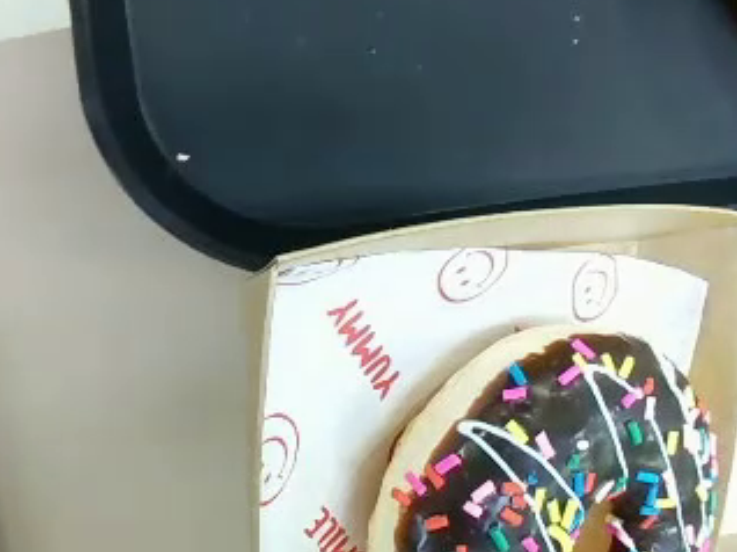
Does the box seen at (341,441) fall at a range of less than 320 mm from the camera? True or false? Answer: True.
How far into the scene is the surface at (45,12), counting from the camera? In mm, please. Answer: Approximately 1071 mm.
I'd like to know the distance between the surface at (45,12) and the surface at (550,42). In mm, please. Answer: Approximately 1027 mm.
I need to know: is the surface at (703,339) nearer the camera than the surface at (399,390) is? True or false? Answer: False.
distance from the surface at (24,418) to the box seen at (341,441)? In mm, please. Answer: Approximately 221 mm.
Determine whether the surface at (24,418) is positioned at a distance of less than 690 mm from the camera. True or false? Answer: True.
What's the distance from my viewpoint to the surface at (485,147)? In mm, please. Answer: Approximately 218 mm.
